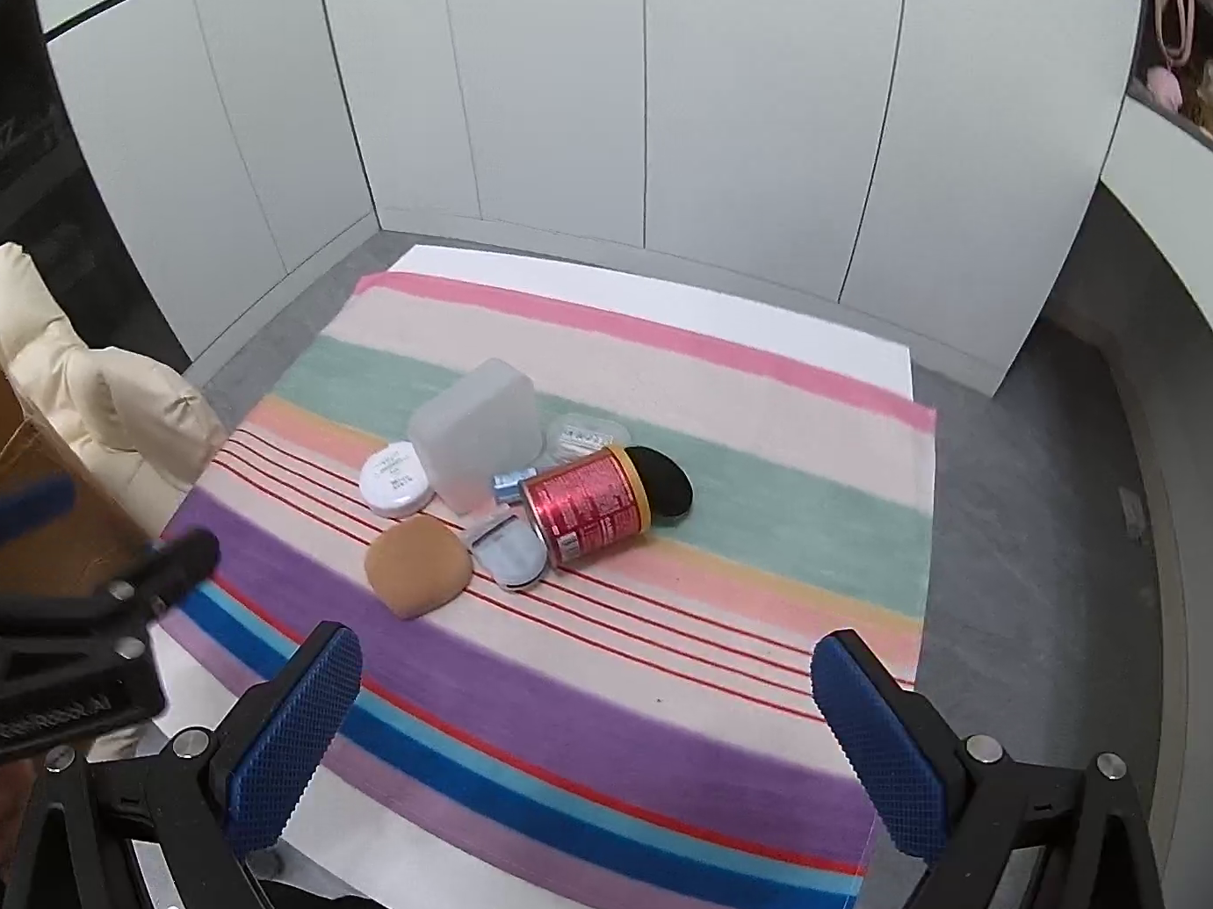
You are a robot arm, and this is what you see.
The vector from the can @ 588,505 to the striped cloth @ 617,732 has a length of 13 centimeters.
The can has a width of 6 centimeters.
